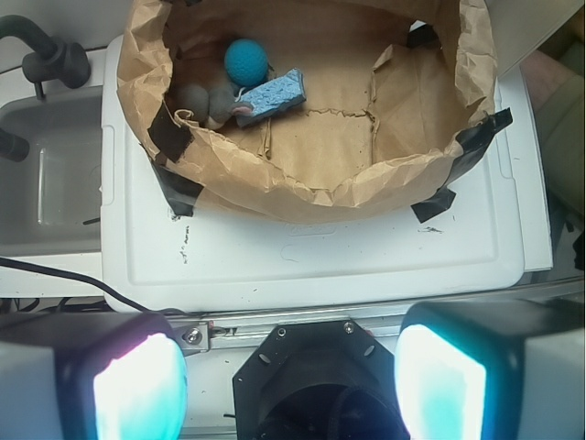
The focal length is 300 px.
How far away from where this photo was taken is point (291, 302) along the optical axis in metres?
0.287

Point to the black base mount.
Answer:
(311,384)

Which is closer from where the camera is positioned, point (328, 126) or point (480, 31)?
point (480, 31)

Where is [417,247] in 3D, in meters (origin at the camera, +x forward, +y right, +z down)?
(0.289, 0.135, 0.022)

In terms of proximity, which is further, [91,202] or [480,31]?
[91,202]

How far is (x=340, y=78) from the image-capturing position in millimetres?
304

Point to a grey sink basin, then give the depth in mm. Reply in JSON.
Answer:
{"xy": [54, 182], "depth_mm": 315}

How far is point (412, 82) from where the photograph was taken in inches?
11.63

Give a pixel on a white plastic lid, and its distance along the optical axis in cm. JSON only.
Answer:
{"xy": [321, 257], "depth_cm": 29.0}

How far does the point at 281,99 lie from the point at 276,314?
0.200m

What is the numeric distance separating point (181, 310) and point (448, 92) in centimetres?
33.2

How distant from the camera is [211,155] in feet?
0.560

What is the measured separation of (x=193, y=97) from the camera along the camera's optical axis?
261 millimetres

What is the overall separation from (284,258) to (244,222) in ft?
0.169

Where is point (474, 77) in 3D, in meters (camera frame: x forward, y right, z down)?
(0.190, 0.131, -0.098)

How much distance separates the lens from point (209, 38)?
292mm

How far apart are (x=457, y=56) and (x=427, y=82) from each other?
0.101 m

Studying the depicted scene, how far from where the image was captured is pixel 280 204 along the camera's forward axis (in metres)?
0.175

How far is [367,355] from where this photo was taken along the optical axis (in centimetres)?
26.2
